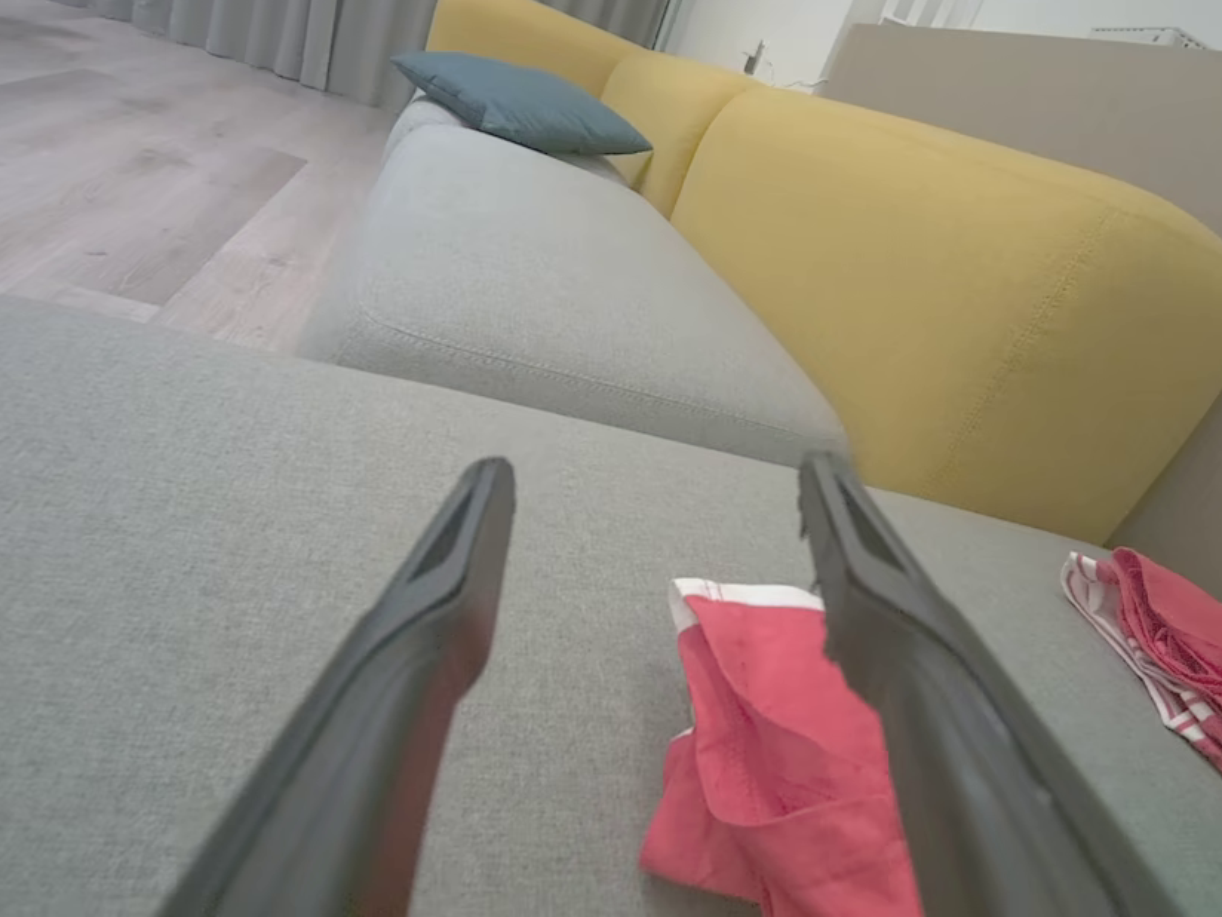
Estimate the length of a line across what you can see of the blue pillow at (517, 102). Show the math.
True size ≈ 67.0 cm
Edge pixels: (391, 60), (651, 147)
Apparent size = √((651 − 391)² + (147 − 60)²) = 274 px
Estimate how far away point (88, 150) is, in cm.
158.5
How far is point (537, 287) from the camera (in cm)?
72.6
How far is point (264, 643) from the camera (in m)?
0.240
